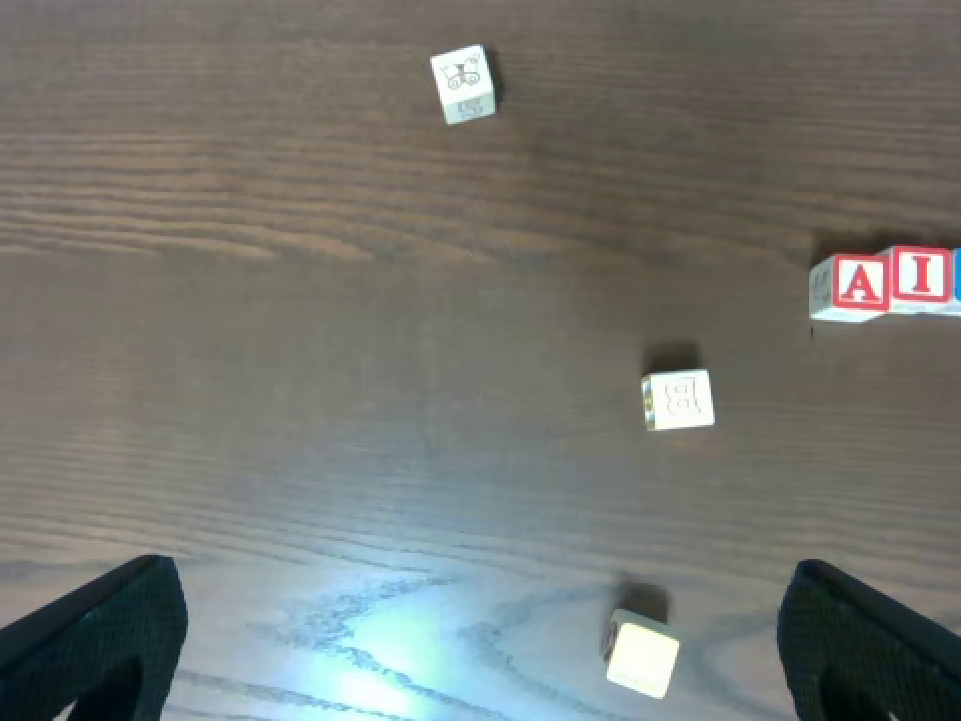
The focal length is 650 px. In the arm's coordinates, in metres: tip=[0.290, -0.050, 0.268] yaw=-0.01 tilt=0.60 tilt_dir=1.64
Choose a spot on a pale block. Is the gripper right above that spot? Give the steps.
Pale block: pixel (641, 647)
Where the gripper would land: (497, 492)
Offset right in the image ≈ 0.074 m
Offset up in the image ≈ -0.075 m
Image right, in the arm's axes = (cos(yaw), sin(yaw)) = (cos(-0.01), sin(-0.01)) = (1.000, -0.010)
Image up, in the arm's axes = (-sin(yaw), cos(yaw)) = (0.010, 1.000)
Move = offset right * image right + offset up * image up = 0.074 * (1.000, -0.010) + (-0.075) * (0.010, 1.000) = (0.073, -0.076) m
New position = tip + move = (0.290, -0.050) + (0.073, -0.076) = (0.363, -0.126) m
Length of the move = sqrt(0.073^2 + (-0.076)^2) = 0.105 m
Lined up (within 0.02 m)? 0.105 >= 0.02, so no
